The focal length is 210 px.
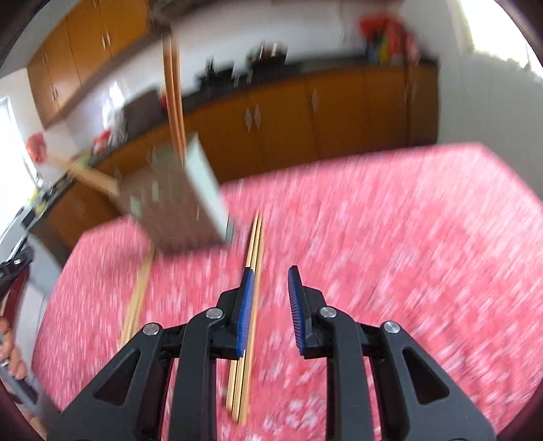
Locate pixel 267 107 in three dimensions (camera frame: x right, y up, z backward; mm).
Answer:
(-24, 708, -1177)

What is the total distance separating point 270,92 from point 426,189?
1.15 m

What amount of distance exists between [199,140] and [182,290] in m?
1.25

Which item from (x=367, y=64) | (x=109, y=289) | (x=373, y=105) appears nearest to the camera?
(x=109, y=289)

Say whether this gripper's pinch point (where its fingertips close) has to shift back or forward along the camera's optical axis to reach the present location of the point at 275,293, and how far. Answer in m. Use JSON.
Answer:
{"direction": "forward", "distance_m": 0.090}

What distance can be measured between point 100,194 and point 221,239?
1.90 metres

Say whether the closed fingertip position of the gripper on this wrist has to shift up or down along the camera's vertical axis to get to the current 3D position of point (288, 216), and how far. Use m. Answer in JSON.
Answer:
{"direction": "up", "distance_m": 0.042}

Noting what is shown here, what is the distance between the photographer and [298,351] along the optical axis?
16.5cm

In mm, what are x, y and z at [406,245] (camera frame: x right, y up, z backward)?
(162, -30, -214)

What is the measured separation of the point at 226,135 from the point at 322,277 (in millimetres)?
1275

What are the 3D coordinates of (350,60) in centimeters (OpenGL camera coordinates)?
(70.5, 142.8, -135.9)

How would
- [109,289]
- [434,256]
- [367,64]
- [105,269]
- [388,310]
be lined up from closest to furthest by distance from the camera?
[388,310]
[434,256]
[109,289]
[105,269]
[367,64]

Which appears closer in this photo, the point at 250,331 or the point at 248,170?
the point at 250,331

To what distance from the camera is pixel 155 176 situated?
0.660 ft

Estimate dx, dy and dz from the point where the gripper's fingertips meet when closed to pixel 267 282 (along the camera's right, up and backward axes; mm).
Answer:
(-5, -34, -103)

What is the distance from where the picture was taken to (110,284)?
11.53 inches

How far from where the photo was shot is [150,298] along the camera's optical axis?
252 mm

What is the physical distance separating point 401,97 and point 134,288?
1757 mm

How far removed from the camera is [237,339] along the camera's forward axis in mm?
68

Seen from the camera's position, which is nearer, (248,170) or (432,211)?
(432,211)

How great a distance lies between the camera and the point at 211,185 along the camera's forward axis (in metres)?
0.26

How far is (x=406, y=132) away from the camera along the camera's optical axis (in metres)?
1.30

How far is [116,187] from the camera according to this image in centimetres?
21.1

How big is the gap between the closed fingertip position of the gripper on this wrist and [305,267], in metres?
0.11

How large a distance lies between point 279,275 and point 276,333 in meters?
0.07

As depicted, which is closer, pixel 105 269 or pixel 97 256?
pixel 105 269

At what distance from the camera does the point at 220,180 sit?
4.921ft
